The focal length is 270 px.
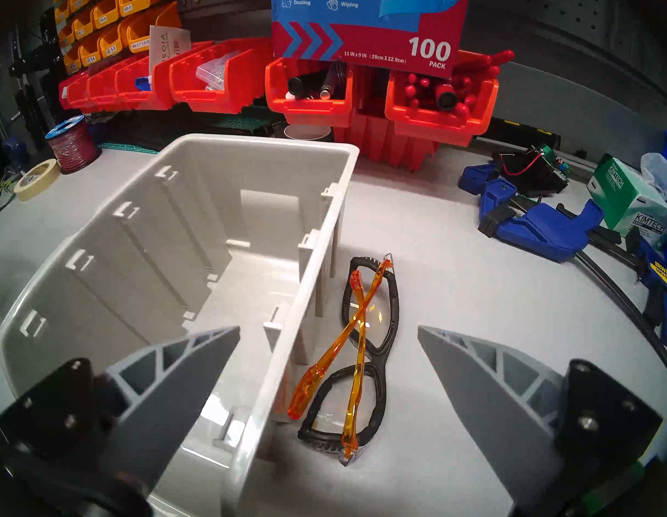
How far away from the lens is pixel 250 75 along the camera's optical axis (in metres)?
0.333

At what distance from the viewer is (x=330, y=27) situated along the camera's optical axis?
0.219 metres

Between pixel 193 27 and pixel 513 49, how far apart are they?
1.801ft

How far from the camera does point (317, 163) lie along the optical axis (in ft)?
0.634

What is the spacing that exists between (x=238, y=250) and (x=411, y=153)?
26.7 cm

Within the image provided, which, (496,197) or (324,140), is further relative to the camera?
(324,140)

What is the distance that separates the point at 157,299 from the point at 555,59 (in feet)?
1.823

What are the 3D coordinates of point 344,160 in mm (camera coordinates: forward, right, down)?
(187, 8, -70)

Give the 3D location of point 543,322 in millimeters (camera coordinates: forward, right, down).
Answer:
(230, 200, 61)

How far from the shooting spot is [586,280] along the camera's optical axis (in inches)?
10.20

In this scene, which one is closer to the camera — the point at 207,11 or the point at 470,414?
the point at 470,414

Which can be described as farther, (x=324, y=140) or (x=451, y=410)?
(x=324, y=140)

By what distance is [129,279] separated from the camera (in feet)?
0.536

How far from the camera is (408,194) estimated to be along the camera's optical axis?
1.165 feet

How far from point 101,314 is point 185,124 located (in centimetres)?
51.8

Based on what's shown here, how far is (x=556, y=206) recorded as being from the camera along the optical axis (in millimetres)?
345

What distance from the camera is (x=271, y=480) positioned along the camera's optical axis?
0.516 ft

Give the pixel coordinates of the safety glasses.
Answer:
(356,357)
